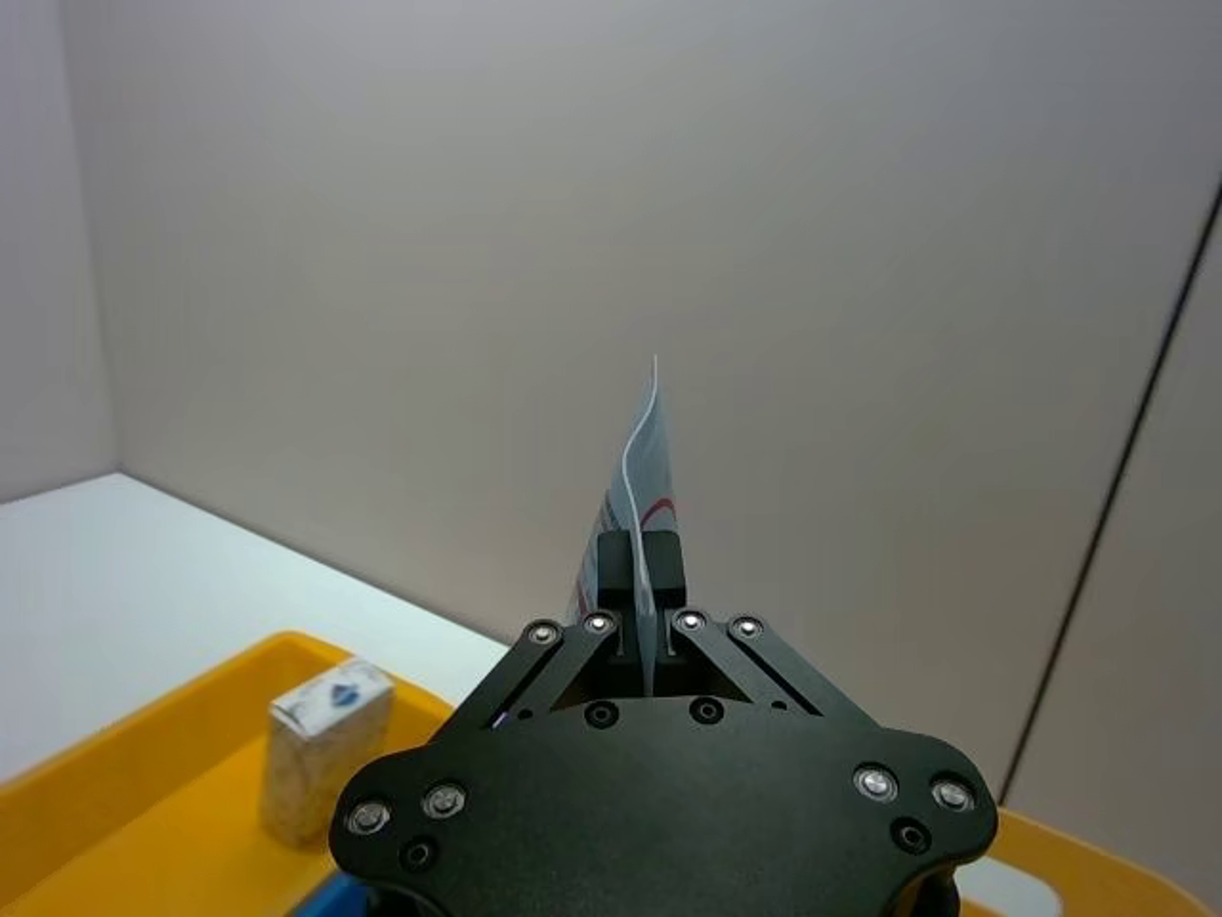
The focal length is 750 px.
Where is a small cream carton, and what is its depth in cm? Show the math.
Position in the image: (329, 725)
Opposite edges: (260, 818), (371, 665)
Size in the image = sqrt((371 - 260)^2 + (818 - 665)^2) = 189 px
Real size ≈ 10.3 cm
Depth = focal length * real size / size in the image = 750 * 10.3 / 189 = 40.9 cm
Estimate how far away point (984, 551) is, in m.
0.398
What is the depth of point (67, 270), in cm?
74.5
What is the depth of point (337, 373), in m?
0.623
